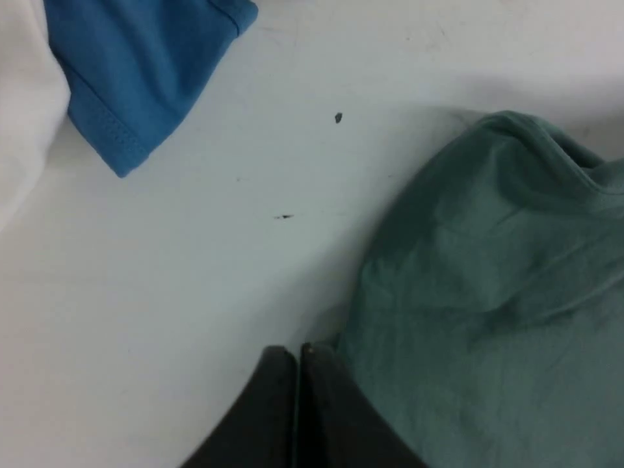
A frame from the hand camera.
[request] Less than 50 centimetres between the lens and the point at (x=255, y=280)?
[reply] yes
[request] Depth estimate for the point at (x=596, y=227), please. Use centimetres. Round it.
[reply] It's 28 centimetres away.
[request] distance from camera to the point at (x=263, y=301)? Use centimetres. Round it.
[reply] The depth is 25 centimetres.
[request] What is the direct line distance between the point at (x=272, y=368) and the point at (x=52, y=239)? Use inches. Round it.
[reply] The distance is about 6 inches.
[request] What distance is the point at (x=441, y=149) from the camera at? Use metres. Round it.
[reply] Its depth is about 0.26 metres.
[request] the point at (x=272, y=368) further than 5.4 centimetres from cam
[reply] yes
